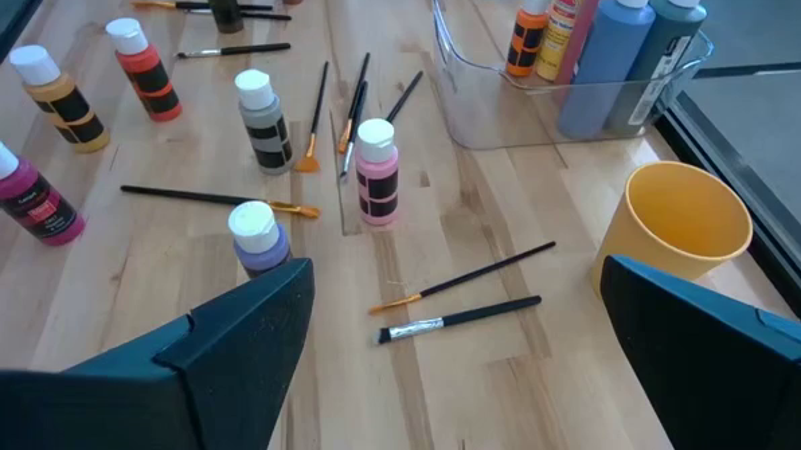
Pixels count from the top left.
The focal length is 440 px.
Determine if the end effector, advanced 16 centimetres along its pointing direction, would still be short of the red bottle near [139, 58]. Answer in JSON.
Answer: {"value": true}
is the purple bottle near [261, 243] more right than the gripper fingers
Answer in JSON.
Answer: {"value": false}
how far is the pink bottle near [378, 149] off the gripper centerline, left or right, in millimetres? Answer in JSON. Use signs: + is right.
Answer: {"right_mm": -46}
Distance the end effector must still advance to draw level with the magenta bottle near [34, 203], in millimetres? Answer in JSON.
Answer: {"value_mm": 205}
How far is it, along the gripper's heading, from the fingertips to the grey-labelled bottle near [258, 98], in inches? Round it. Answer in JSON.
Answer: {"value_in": 10}
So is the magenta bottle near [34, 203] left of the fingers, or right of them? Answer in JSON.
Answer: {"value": "left"}
